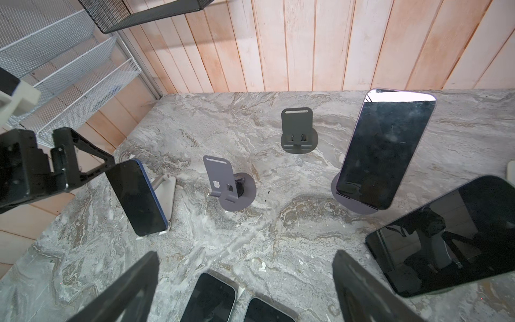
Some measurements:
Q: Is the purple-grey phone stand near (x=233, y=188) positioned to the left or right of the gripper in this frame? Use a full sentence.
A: To center on the purple-grey phone stand near (x=233, y=188), the arm must translate left.
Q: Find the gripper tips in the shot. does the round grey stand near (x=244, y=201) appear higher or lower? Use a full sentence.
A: The round grey stand near (x=244, y=201) is higher in the shot.
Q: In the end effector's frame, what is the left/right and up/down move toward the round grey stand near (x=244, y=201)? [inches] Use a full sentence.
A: To line the gripper up with the round grey stand near (x=244, y=201) in its own frame, it should move 0.1 inches to the right and 5.9 inches down.
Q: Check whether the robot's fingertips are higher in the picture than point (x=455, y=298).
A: Yes.
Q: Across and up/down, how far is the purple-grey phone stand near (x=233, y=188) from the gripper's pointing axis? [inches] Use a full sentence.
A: The in-plane displacement from the gripper axis to the purple-grey phone stand near (x=233, y=188) amounts to 0.7 inches to the left and 4.0 inches down.
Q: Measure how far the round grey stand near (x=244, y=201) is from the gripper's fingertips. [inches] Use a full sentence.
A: The gap from the gripper tips to the round grey stand near (x=244, y=201) is around 10.7 inches.
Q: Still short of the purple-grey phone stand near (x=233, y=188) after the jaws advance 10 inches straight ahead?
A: No.
